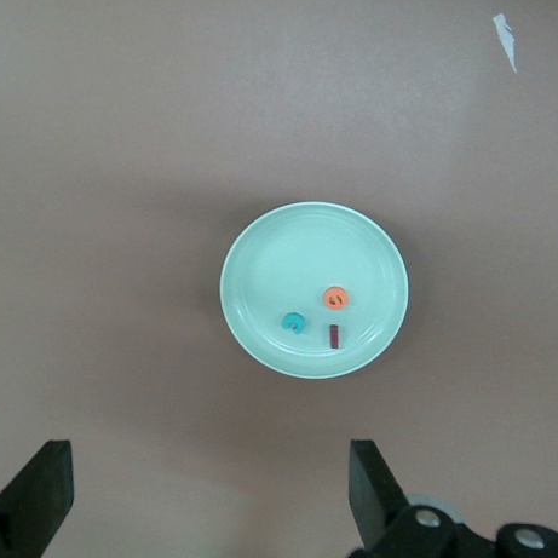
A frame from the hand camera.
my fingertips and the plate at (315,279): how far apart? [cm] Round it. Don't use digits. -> Thirty-six centimetres.
